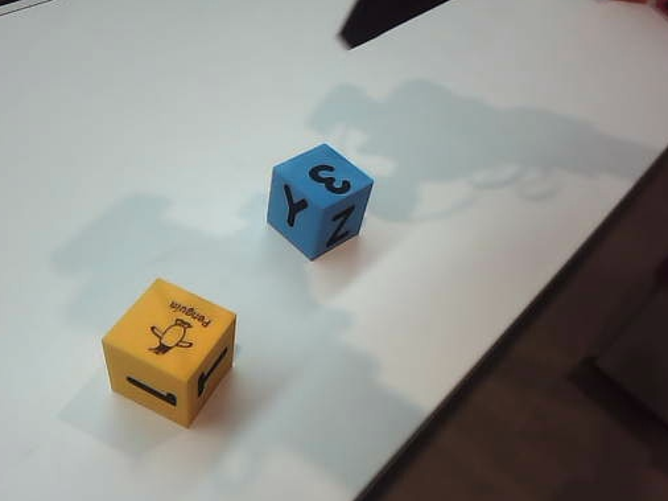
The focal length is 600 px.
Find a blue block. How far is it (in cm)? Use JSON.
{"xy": [318, 191], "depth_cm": 39.6}
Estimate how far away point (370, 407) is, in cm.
35.6
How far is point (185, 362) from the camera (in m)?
0.299
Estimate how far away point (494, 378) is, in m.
1.277
